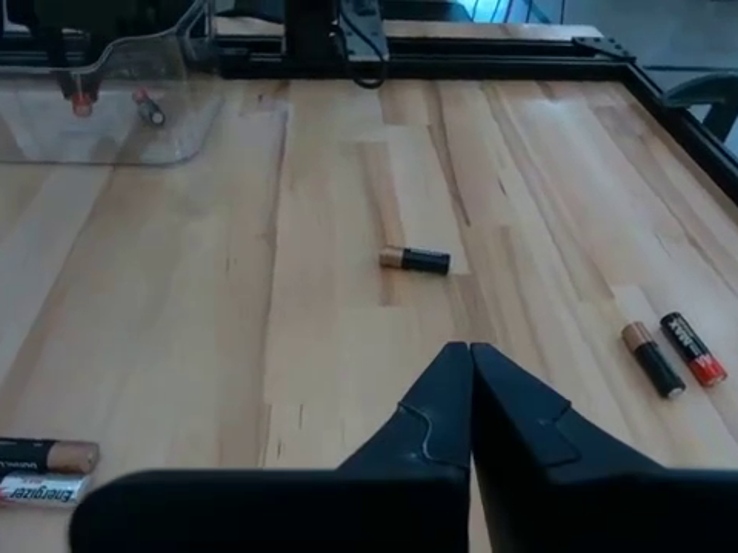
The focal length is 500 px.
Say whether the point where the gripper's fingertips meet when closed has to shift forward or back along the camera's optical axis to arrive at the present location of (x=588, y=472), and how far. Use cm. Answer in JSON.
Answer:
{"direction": "back", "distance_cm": 5.4}

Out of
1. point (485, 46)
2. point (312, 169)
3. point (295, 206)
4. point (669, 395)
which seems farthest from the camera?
point (485, 46)

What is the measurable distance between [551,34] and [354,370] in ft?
1.81

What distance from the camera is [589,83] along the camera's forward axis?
0.56 m

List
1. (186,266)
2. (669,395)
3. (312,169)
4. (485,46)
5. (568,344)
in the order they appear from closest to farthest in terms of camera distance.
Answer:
(669,395), (568,344), (186,266), (312,169), (485,46)

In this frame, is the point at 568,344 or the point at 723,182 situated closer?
the point at 568,344

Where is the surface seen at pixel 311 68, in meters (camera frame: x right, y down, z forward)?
(-0.061, -0.224, 0.546)

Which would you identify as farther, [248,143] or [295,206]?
[248,143]

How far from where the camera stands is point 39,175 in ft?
1.39

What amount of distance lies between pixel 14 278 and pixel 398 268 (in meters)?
0.25

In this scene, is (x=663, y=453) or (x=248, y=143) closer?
(x=663, y=453)

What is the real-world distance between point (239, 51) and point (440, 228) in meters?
0.33

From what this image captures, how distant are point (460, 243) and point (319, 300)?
0.11 m

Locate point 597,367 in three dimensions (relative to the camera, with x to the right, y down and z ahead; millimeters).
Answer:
(137, 55, 288)

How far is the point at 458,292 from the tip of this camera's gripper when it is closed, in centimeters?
22.7

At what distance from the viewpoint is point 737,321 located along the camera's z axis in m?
0.31

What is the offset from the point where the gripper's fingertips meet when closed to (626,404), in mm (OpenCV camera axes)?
(126, 54, 163)

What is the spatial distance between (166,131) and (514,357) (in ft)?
1.07

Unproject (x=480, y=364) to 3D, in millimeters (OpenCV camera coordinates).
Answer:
(21, 16, 91)

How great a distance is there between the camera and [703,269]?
0.35 meters

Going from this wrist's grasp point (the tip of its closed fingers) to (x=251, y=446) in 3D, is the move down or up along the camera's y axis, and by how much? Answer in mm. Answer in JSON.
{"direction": "down", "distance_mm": 67}

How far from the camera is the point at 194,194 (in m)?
0.41

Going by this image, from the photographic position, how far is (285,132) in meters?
0.47

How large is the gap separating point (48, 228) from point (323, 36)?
0.32 metres

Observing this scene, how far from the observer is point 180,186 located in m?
0.41

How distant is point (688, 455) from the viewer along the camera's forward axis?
0.815 feet

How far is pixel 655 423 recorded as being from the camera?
262 millimetres
